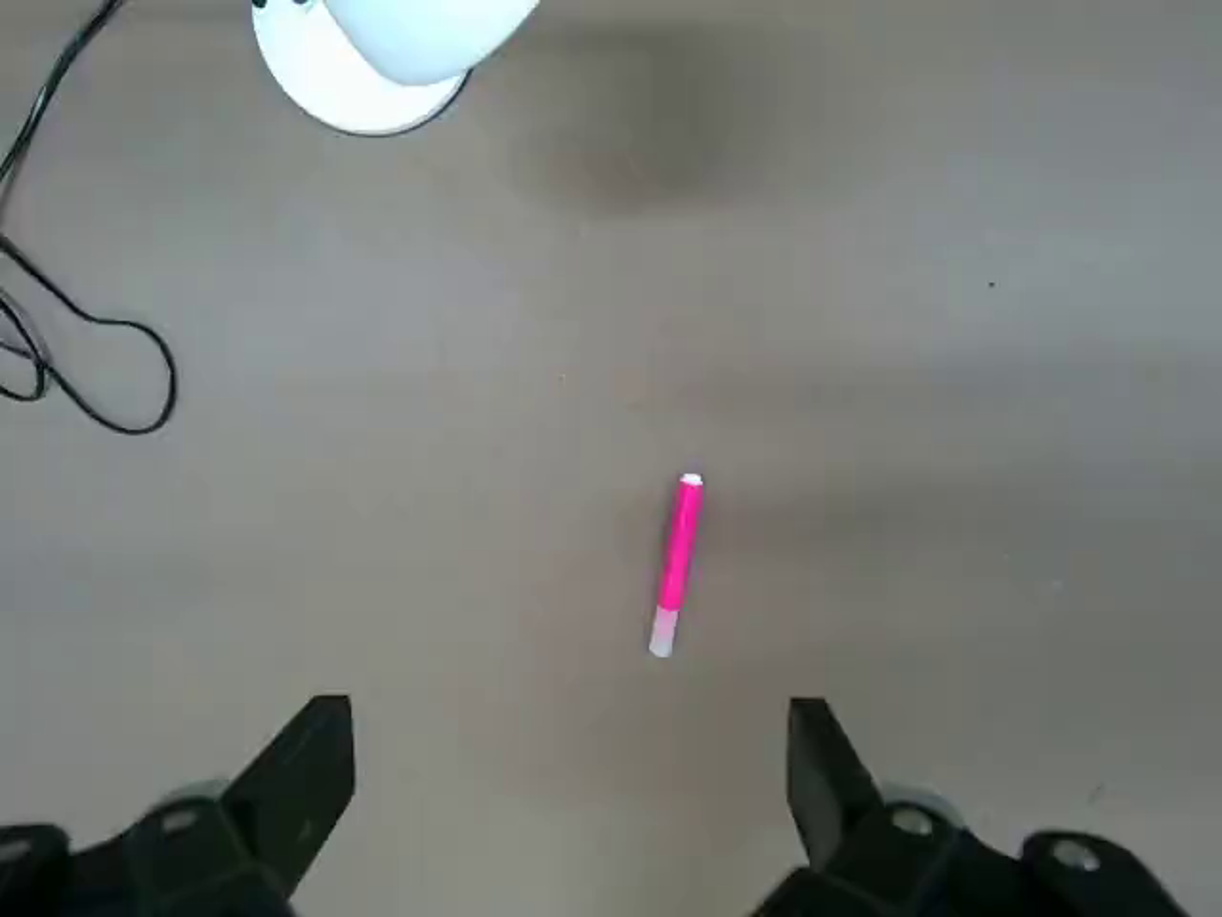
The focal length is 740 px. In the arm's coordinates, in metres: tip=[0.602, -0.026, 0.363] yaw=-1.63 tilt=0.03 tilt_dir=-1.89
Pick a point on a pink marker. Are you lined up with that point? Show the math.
Pink marker: pixel (690, 495)
Going straight down, the gripper lands at: (595, 471)
Offset right in the picture ~ 0.064 m
Offset up in the picture ~ -0.015 m
Picture right, in the arm's axes = (cos(yaw), sin(yaw)) = (cos(-1.63), sin(-1.63)) = (-0.059, -0.998)
Picture up, in the arm's axes = (-sin(yaw), cos(yaw)) = (0.998, -0.059)
Move = offset right * picture right + offset up * picture up = 0.064 * (-0.059, -0.998) + (-0.015) * (0.998, -0.059) = (-0.019, -0.063) m
Target = tip + move = (0.602, -0.026) + (-0.019, -0.063) = (0.583, -0.089) m
Length of the move = sqrt((-0.019)**2 + (-0.063)**2) = 0.066 m
Lined up (within 0.02 m)? 0.066 >= 0.02, so no
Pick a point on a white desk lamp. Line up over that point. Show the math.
White desk lamp: pixel (396, 58)
Going straight down, the gripper lands at: (595, 471)
Offset right in the picture ~ -0.059 m
Offset up in the picture ~ 0.170 m
Picture right, in the arm's axes = (cos(yaw), sin(yaw)) = (cos(-1.63), sin(-1.63)) = (-0.059, -0.998)
Picture up, in the arm's axes = (-sin(yaw), cos(yaw)) = (0.998, -0.059)
Move = offset right * picture right + offset up * picture up = -0.059 * (-0.059, -0.998) + 0.170 * (0.998, -0.059) = (0.173, 0.049) m
Target = tip + move = (0.602, -0.026) + (0.173, 0.049) = (0.775, 0.023) m
Length of the move = sqrt(0.173**2 + 0.049**2) = 0.180 m
Lined up before moving (within 0.02 m)? 0.180 >= 0.02, so no
